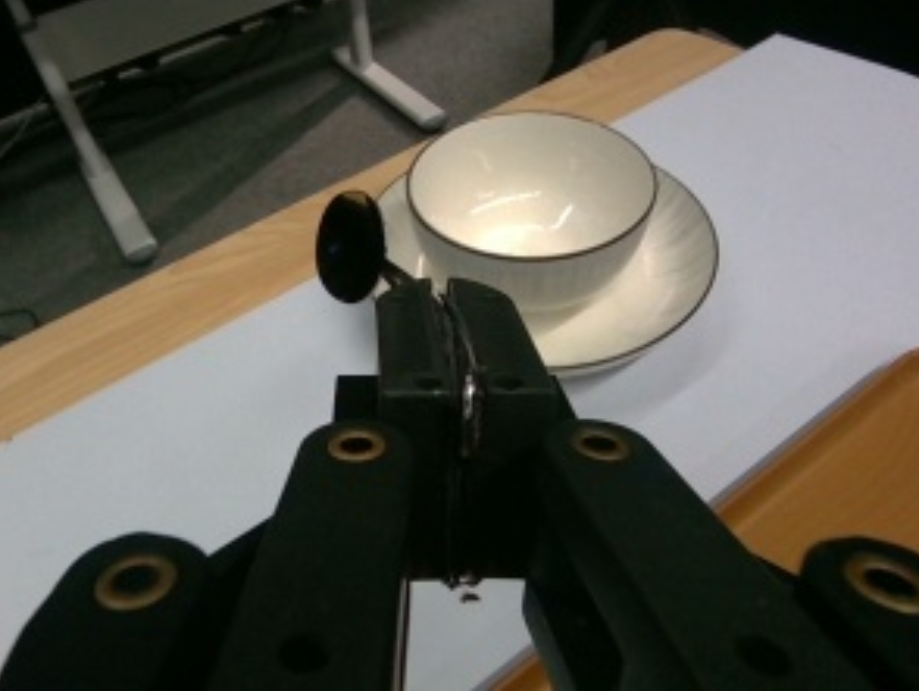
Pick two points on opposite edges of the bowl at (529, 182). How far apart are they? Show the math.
True size: about 11.7 cm
Edge pixels: (420, 153), (637, 250)
Size in the image = sqrt((637 - 420)^2 + (250 - 153)^2) = 238 px
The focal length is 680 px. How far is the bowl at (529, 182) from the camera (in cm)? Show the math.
Depth = focal length * true size / size in the image = 680 * 11.7 / 238 = 33.4 cm
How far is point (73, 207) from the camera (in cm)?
162.4
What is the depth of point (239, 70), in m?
1.982
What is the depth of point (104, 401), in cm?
35.5
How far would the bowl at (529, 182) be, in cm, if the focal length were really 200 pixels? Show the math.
Depth = focal length * true size / size in the image = 200 * 11.7 / 238 = 9.8 cm
